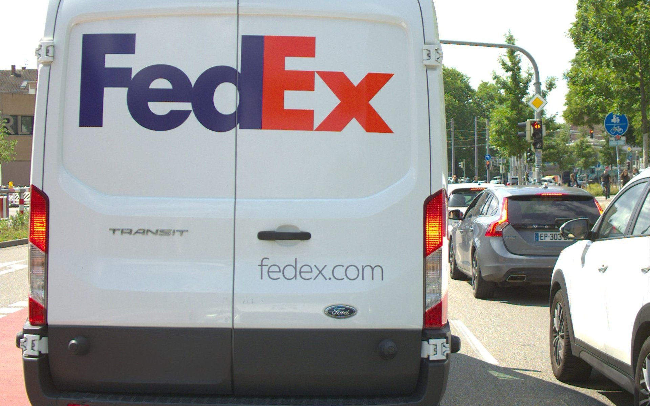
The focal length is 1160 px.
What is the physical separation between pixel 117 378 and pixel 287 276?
0.91 m

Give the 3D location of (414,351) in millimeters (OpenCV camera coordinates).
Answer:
(410, 678, 5191)

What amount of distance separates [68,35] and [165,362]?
5.02 feet

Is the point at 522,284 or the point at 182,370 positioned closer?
the point at 182,370

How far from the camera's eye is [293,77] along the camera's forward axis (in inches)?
206

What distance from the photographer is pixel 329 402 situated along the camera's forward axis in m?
5.08

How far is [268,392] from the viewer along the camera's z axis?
16.8 feet

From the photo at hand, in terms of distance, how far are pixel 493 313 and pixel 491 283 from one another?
1.28 metres

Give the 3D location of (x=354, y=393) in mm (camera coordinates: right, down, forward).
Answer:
(141, 854, 5104)

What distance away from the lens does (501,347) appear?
35.3 feet

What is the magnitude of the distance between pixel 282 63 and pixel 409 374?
4.87 ft

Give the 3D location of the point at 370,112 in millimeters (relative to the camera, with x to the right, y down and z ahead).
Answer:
(215, -389, 5238)

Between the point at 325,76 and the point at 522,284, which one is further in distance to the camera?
the point at 522,284

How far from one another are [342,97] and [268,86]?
34 cm

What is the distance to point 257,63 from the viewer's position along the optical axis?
521 centimetres

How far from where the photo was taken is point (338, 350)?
5.10 metres

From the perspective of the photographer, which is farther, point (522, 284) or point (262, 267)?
point (522, 284)

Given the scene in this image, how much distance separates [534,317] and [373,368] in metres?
8.26

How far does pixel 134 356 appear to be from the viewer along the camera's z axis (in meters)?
5.24

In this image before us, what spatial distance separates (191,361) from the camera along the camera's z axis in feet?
16.7

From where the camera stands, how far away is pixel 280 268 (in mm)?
5142
